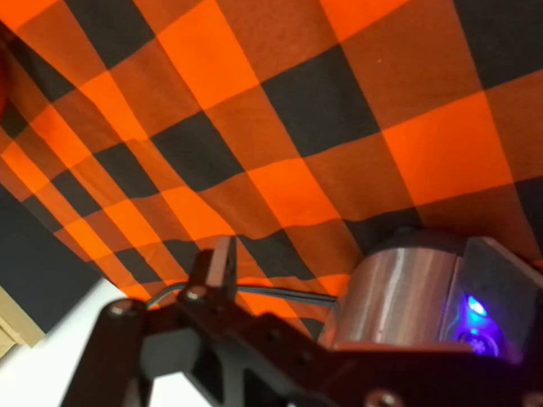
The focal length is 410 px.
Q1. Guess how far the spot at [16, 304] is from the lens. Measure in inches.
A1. It's 27.1 in away.

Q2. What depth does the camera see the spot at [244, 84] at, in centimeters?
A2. The spot at [244, 84] sits about 18.4 cm away.

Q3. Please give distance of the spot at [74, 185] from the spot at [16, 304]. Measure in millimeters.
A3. It comes to 498 mm.

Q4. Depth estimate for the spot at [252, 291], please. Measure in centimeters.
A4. I'd say 28.0 cm.

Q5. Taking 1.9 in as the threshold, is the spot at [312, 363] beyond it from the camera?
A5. yes

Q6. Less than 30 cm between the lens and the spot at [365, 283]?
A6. yes

